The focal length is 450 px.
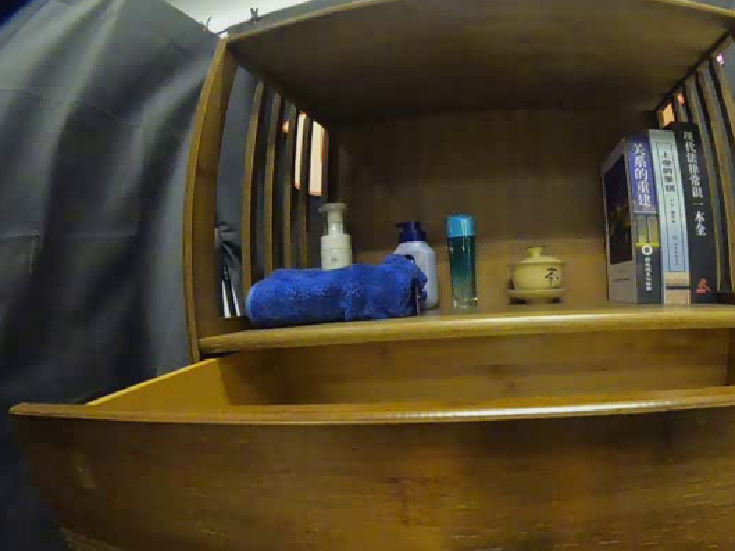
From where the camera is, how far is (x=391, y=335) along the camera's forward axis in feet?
1.166

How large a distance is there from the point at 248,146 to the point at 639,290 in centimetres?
52.4

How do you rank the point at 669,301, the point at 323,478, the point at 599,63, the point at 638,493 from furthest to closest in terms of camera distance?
the point at 599,63
the point at 669,301
the point at 323,478
the point at 638,493

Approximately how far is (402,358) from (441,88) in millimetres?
476

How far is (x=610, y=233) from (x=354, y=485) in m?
0.607

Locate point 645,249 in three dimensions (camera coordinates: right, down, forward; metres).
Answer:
(0.319, -0.052, 0.468)

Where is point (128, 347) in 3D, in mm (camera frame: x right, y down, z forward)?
(-610, 156, 1020)

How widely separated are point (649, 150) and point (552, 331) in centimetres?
34.7

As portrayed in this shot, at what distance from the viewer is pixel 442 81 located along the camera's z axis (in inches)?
24.25

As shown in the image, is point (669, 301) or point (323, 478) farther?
point (669, 301)

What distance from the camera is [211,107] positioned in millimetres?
455

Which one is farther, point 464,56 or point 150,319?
point 150,319

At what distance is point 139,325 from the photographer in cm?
107.5

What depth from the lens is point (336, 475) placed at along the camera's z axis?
0.137 metres

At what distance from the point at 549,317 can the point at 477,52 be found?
1.415ft

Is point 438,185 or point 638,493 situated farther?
point 438,185

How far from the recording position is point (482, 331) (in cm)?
33.4

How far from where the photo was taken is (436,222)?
73.7 cm

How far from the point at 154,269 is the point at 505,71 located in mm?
1005

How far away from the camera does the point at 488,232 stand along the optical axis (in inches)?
27.88

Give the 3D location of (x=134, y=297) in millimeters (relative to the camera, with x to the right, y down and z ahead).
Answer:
(-614, 22, 1077)

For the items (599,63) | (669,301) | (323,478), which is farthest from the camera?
(599,63)

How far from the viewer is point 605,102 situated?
626mm
